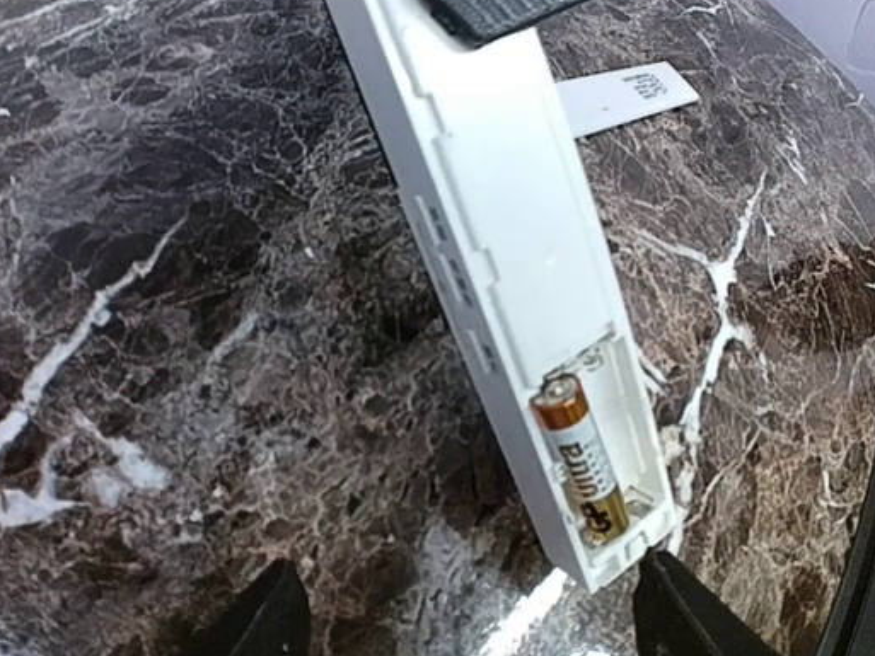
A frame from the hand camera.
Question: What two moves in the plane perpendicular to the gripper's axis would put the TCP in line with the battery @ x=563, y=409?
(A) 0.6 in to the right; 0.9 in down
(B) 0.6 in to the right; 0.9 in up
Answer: B

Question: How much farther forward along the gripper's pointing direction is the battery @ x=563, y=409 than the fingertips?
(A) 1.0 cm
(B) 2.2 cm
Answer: B

